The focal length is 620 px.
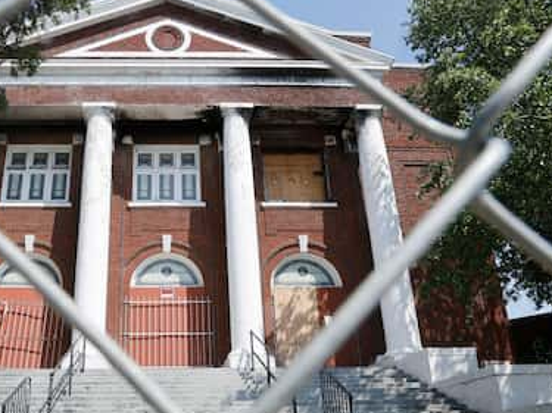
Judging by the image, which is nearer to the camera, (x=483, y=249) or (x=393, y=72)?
(x=483, y=249)

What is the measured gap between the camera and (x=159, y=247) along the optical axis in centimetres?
1646

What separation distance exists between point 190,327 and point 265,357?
2.74 m

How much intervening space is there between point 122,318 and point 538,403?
364 inches

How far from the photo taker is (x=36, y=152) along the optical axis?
17119mm

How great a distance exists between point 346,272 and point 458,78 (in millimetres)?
7017

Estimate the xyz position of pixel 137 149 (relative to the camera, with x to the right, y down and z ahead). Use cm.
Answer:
(-405, -168, 1779)

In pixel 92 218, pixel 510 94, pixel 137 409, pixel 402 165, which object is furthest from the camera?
pixel 402 165

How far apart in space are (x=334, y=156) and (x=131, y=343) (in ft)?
25.9

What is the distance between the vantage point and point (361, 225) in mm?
17748

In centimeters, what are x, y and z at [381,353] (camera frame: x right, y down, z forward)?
(252, 363, 1610)

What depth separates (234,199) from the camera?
51.7ft

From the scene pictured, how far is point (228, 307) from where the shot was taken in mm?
16059

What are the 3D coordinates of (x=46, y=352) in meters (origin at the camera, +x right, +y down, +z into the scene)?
(-5.78, 3.68, 15.04)

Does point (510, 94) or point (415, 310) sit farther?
point (415, 310)

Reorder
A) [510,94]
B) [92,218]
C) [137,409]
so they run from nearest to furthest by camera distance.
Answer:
1. [510,94]
2. [137,409]
3. [92,218]

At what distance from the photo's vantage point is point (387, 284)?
0.80m

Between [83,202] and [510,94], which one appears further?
[83,202]

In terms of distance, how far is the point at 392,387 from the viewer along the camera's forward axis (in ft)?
43.1

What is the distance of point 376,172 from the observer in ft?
55.2

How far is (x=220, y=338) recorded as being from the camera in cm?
1565

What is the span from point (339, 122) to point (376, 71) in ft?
5.67

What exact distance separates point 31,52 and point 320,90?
8658 mm
